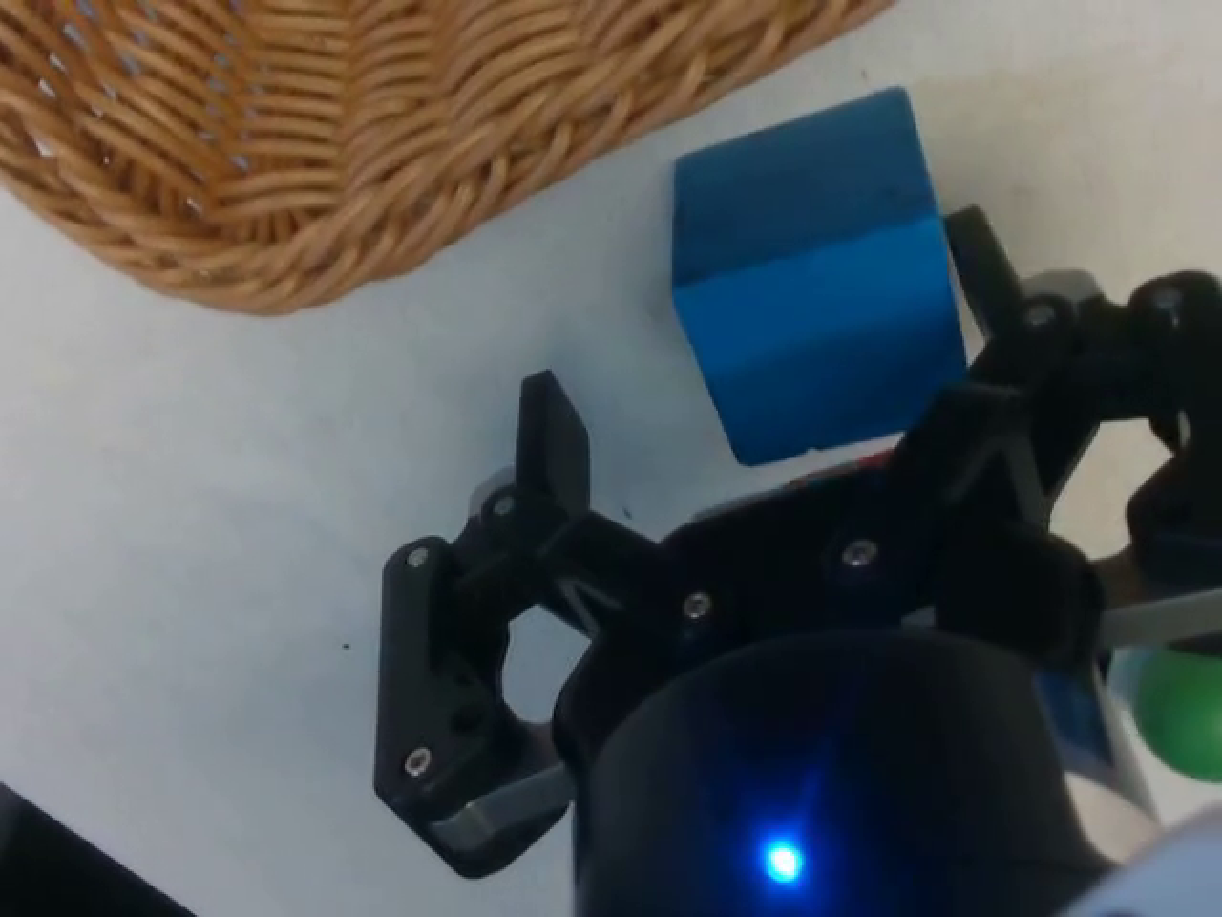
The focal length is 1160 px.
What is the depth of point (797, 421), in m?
0.235
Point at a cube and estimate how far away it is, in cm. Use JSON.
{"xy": [820, 274], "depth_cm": 21.1}
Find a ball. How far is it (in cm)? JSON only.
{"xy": [1175, 705], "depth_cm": 32.9}
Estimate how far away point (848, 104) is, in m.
0.242
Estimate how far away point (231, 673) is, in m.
0.393
